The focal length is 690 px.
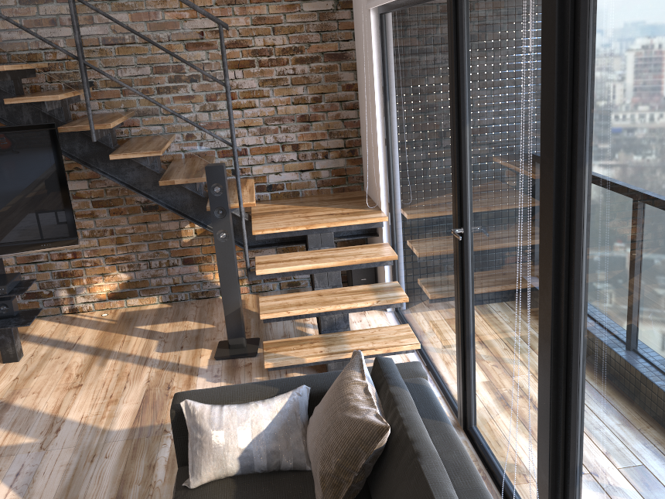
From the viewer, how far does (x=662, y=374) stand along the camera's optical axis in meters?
1.59

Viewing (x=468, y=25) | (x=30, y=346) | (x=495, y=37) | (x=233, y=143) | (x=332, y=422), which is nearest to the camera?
(x=332, y=422)

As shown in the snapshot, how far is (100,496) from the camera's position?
306 centimetres

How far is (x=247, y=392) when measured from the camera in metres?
2.64

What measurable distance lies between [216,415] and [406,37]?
7.47 feet

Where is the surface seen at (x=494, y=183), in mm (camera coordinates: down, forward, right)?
(-252, 2603, 620)

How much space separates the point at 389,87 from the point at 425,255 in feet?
3.86

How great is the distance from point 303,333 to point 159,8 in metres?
2.46

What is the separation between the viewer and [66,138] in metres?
4.51

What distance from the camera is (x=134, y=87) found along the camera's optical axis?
4.00 m

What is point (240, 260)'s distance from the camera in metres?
5.35

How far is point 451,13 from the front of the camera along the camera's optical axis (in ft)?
9.19

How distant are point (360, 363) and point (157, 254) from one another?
124 inches

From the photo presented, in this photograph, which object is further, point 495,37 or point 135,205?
point 135,205

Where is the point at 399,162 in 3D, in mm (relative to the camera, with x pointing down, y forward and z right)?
(-537, 4231, 415)

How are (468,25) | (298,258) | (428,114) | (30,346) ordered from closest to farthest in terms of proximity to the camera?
(468,25) < (428,114) < (298,258) < (30,346)

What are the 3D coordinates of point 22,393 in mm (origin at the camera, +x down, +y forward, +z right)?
(842, 4086, -1818)

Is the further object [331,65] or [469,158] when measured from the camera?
[331,65]

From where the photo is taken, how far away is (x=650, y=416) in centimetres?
166

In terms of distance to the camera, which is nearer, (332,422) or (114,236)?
(332,422)

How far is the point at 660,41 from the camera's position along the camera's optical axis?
1.46m

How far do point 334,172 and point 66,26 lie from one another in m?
2.15

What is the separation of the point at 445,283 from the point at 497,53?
4.35ft
